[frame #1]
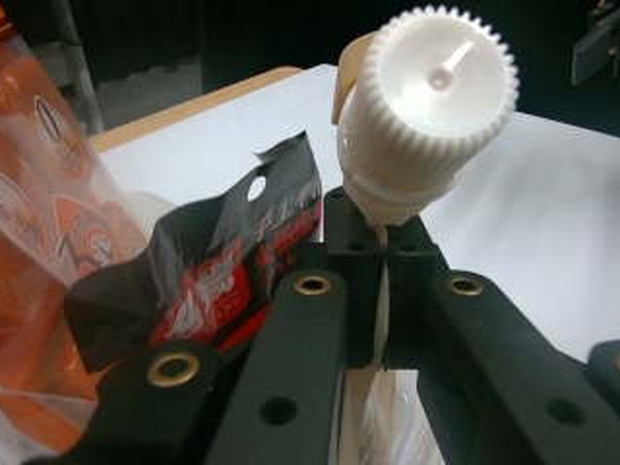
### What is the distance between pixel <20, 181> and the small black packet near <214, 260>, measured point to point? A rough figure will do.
approximately 3 in

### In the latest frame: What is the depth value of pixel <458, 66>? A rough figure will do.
approximately 3 in

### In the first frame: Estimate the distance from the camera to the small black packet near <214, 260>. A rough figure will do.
approximately 5 in

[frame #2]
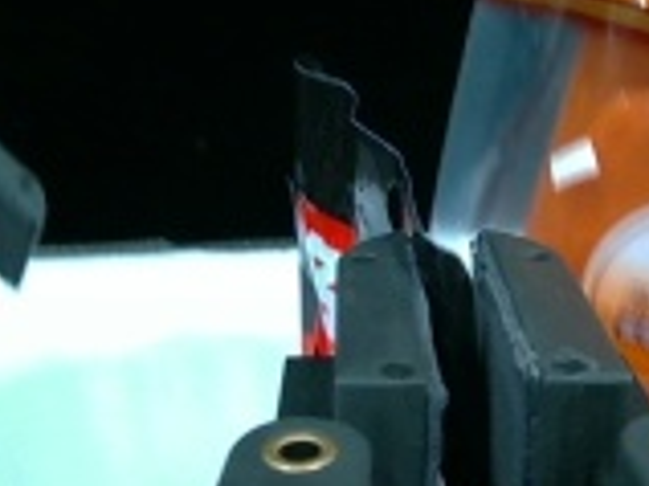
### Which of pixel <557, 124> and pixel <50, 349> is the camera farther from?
pixel <50, 349>

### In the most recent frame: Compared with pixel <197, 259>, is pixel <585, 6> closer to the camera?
yep

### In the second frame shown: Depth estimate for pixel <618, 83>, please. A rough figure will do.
approximately 6 in

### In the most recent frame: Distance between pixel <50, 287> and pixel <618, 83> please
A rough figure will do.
approximately 10 in

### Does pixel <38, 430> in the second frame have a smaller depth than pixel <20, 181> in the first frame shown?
nope

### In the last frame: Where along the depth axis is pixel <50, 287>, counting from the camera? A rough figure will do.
approximately 14 in

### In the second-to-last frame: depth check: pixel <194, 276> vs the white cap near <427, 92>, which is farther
pixel <194, 276>

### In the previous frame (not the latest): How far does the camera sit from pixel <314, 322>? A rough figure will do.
approximately 3 in

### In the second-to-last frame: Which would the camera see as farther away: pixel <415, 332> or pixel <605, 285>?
pixel <605, 285>

